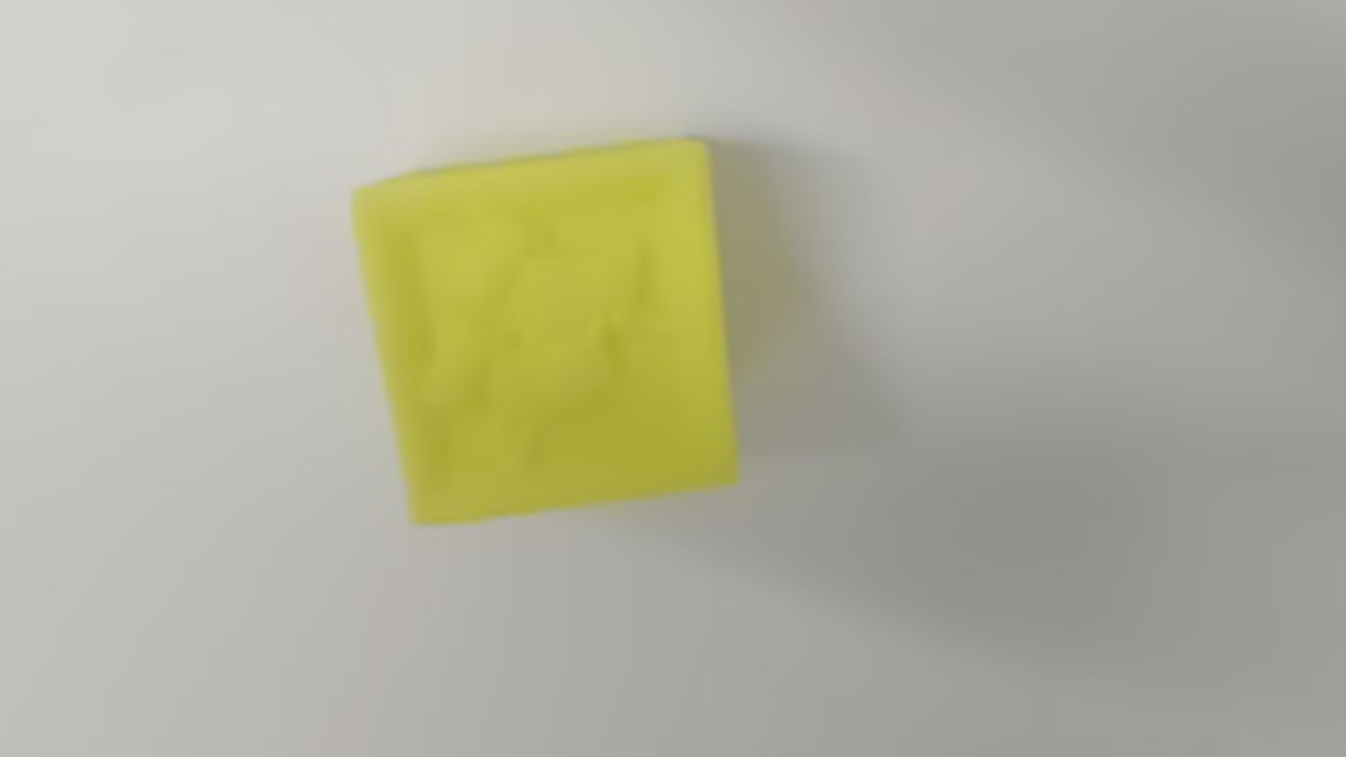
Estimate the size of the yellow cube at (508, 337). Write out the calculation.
Real span ~ 5.4 cm
Endpoints: (379, 355), (722, 308)
Span in pixels = sqrt((722 - 379)**2 + (355 - 308)**2) = 346 px
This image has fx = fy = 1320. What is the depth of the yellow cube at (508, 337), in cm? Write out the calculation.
Distance = focal length * real span / span in pixels = 1320 * 5.4 / 346 = 20.6 cm
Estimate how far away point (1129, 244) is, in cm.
25.3
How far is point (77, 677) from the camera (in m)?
0.282
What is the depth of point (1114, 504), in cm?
26.5
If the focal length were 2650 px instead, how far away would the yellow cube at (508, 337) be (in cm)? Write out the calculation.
Distance = focal length * real span / span in pixels = 2650 * 5.4 / 346 = 41.4 cm
